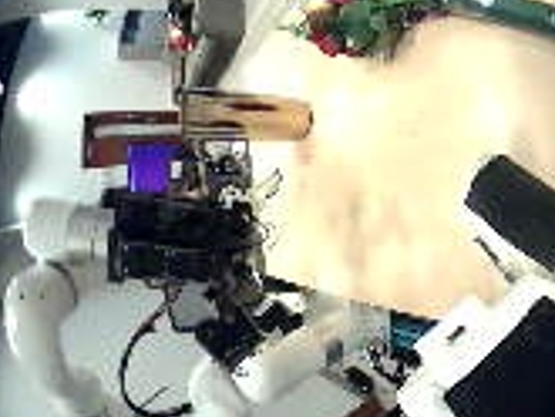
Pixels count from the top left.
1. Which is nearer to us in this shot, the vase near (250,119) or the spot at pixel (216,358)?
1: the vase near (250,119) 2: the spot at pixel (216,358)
2: the spot at pixel (216,358)
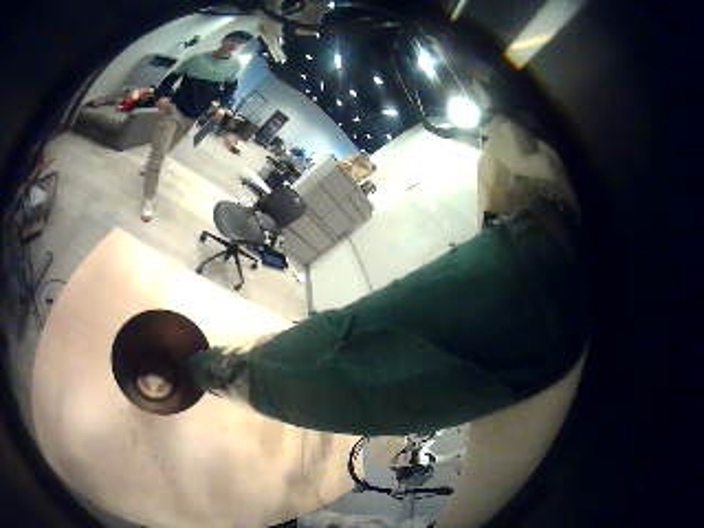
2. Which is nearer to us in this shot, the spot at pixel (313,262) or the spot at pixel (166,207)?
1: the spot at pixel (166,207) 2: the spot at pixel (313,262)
1: the spot at pixel (166,207)
